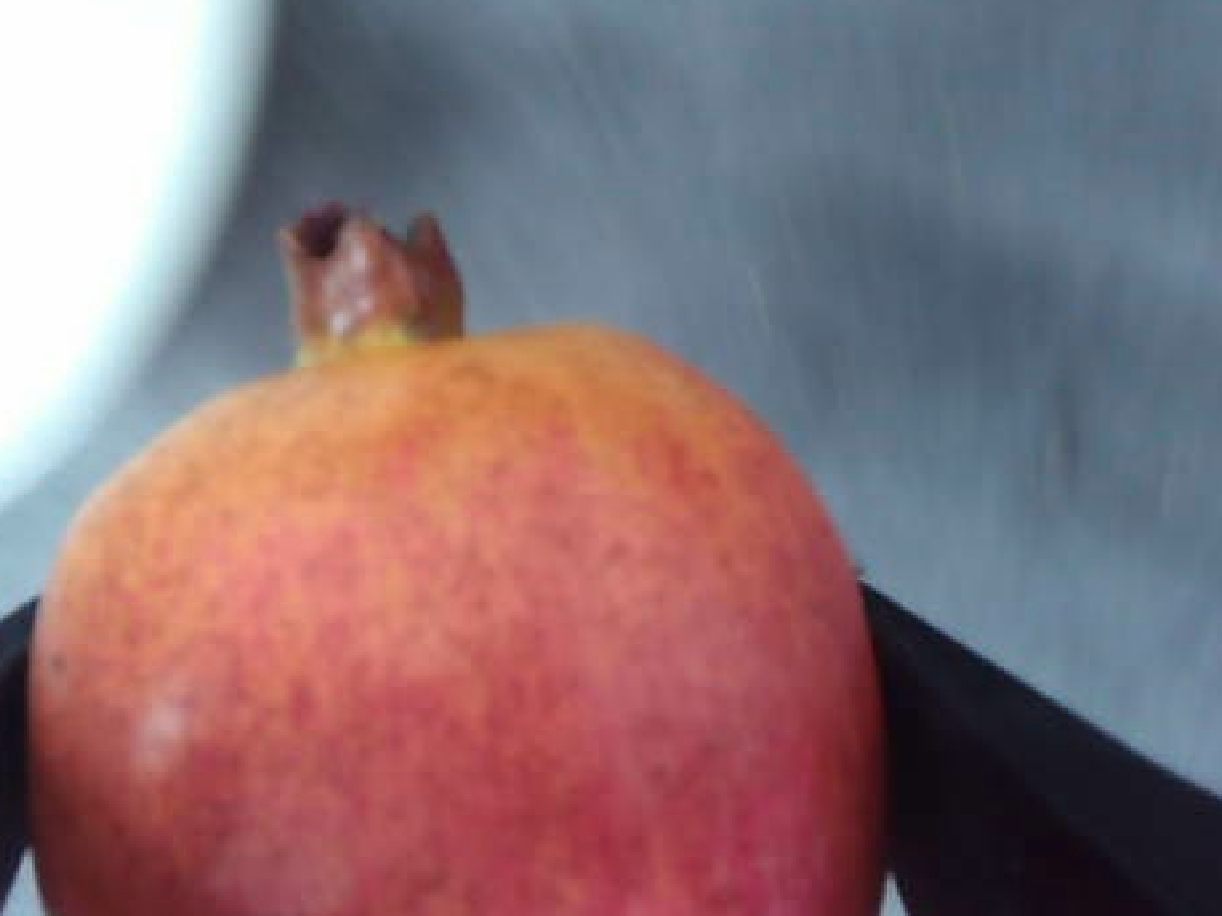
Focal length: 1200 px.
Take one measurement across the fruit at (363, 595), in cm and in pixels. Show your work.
Actual size: about 6.6 cm
Edge pixels: (46, 595), (861, 595)
Size in the image = 861 - 46 = 815 px
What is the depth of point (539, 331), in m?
0.104
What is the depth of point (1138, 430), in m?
0.172
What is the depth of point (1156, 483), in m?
0.173
